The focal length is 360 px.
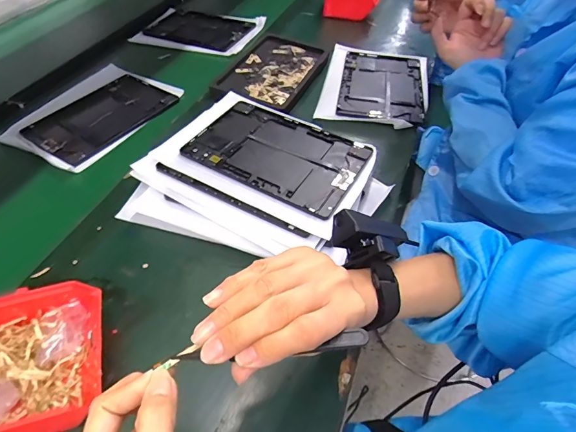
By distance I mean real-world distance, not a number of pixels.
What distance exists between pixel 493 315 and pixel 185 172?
1.253 ft

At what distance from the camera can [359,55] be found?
2.566 ft

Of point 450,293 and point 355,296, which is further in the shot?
point 450,293

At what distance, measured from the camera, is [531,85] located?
1.643ft

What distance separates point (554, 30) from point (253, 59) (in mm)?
491

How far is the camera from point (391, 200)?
20.80 inches

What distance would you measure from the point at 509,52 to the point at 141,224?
610 mm

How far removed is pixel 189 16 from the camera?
903 mm

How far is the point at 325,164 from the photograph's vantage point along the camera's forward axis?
0.504 metres

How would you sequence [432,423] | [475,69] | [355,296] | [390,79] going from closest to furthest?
1. [355,296]
2. [432,423]
3. [475,69]
4. [390,79]

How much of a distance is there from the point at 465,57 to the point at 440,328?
0.456m

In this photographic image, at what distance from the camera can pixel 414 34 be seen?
2.647 ft

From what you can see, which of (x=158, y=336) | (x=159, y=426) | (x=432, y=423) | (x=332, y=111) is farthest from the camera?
(x=332, y=111)

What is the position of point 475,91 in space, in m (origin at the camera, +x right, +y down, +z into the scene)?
(0.281, -0.188, 0.556)

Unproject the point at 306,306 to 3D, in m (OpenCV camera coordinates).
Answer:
(0.010, 0.051, 0.203)

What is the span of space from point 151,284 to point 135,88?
17.38 inches

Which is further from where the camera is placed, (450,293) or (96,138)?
(96,138)

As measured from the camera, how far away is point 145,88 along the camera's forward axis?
0.684 metres

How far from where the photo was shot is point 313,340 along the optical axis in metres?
0.189

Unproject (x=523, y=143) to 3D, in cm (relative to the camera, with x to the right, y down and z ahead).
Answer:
(30.3, -9.4, 47.9)

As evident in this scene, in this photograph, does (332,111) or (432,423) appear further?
(332,111)

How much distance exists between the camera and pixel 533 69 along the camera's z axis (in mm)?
508

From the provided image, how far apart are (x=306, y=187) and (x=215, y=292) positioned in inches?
10.82
